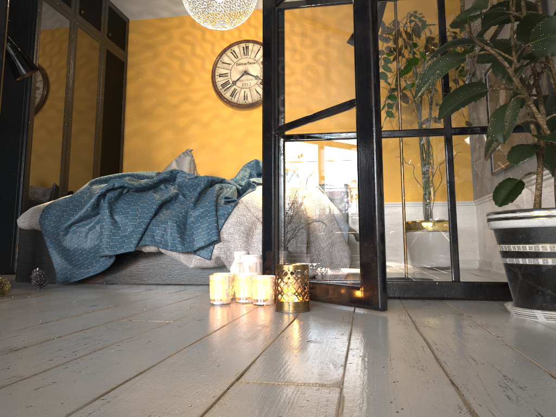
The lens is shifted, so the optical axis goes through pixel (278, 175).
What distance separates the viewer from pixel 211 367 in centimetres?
79

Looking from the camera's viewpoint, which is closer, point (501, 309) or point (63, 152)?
point (501, 309)

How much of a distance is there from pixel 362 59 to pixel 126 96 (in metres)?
4.06

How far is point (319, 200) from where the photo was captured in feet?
5.50

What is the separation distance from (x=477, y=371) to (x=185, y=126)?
14.5 ft

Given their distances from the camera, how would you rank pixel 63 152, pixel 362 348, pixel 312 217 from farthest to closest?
pixel 63 152 → pixel 312 217 → pixel 362 348

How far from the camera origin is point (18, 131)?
3.58 metres

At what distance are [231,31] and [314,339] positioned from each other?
441 centimetres

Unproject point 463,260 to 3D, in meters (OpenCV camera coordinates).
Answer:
(0.69, 0.32, 1.79)

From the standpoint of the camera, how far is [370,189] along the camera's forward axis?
1.46 metres

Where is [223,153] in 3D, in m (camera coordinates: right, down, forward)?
(-0.54, -0.22, 4.82)

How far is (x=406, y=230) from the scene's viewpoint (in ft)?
6.03

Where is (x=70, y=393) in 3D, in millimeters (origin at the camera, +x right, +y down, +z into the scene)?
(-281, 295, 651)

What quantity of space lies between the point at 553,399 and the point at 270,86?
1.56 meters

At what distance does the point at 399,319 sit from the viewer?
1306 millimetres

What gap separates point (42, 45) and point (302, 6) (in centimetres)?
273

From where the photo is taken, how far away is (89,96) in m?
4.40

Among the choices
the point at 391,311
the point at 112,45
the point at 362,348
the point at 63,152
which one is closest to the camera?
the point at 362,348

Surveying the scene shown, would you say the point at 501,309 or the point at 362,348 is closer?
the point at 362,348

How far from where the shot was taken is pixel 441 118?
1.55 m

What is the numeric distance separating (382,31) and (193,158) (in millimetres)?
2354

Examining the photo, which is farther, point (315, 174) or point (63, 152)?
point (63, 152)

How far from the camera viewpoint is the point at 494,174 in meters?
1.81
